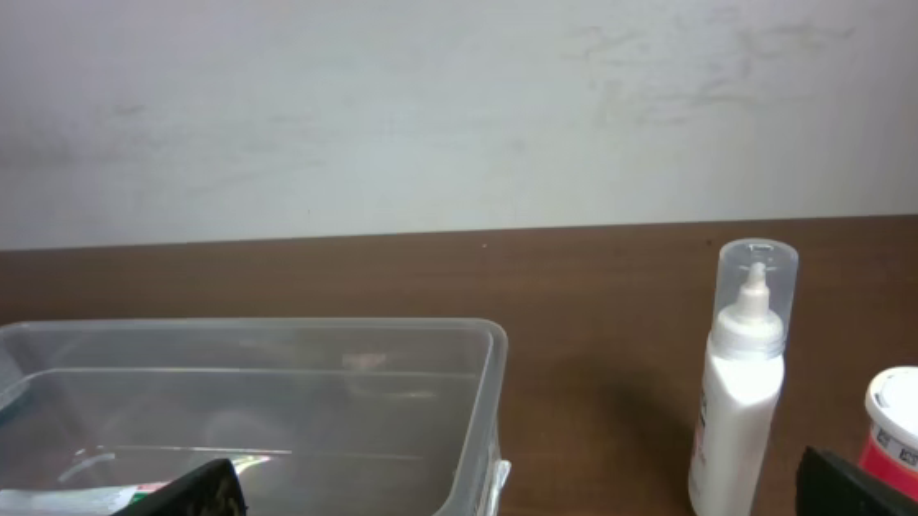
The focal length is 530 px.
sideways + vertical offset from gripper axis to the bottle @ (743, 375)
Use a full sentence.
Aligning the claw with the bottle @ (743, 375) in the gripper frame takes 102 millimeters right and 52 millimeters down.
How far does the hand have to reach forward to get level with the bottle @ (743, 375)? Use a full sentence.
The forward offset of the bottle @ (743, 375) from the gripper's fingertips along the gripper's axis is 116 millimeters.
